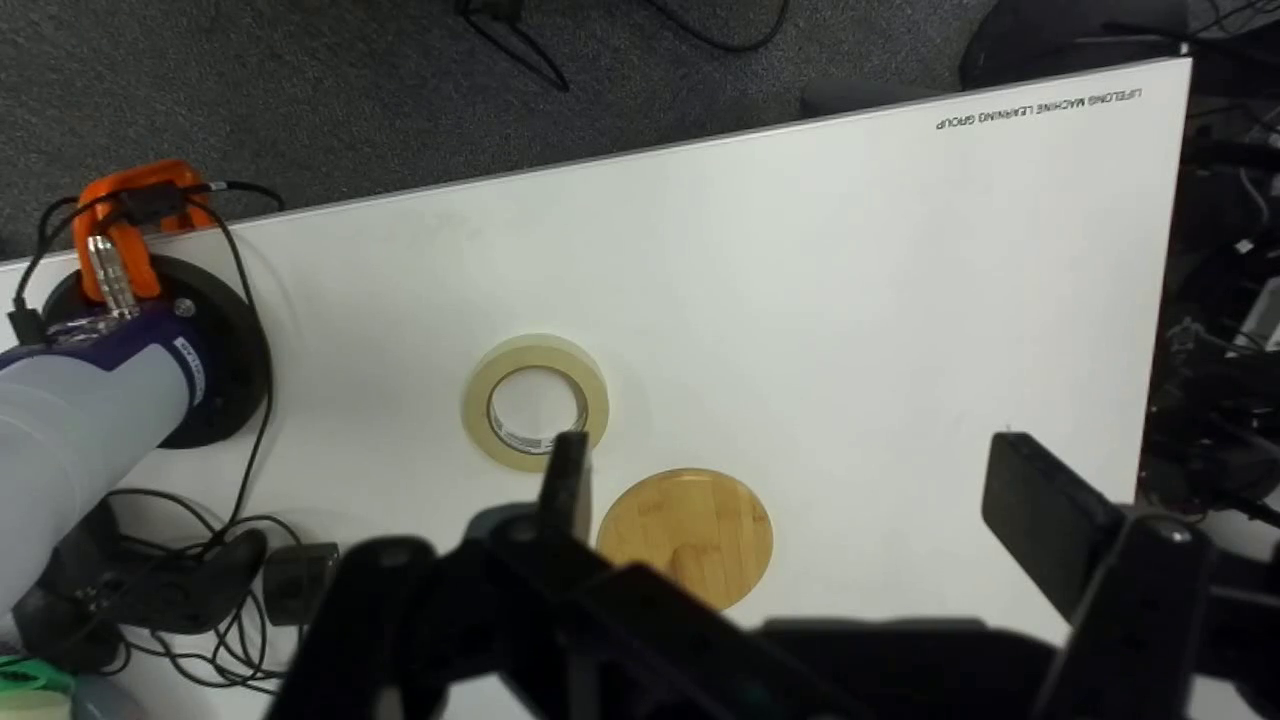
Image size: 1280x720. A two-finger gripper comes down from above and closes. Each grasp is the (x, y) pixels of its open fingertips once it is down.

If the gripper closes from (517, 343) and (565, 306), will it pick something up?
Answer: No

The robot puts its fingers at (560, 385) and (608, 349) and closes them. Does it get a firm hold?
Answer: Yes

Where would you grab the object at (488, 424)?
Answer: [[468, 443], [514, 408]]

